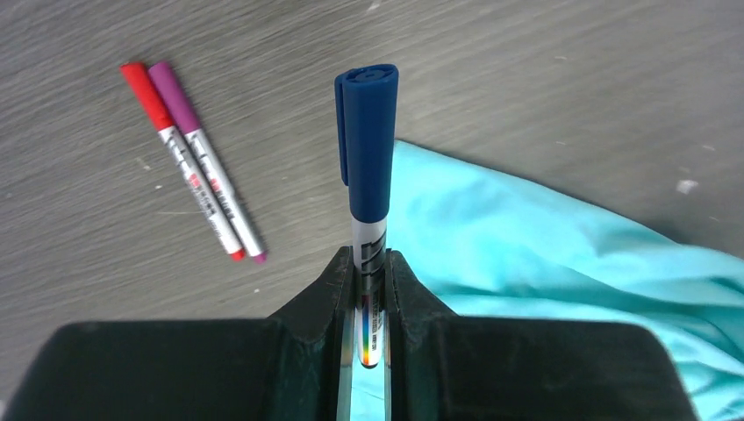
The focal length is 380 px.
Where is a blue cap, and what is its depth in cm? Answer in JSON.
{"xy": [368, 83], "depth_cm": 7.5}
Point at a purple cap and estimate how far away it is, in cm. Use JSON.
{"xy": [171, 92], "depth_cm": 22.4}
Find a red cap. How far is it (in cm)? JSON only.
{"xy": [132, 69], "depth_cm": 21.8}
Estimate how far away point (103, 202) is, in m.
0.262
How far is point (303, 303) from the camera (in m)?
0.089
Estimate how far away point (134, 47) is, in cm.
22.3
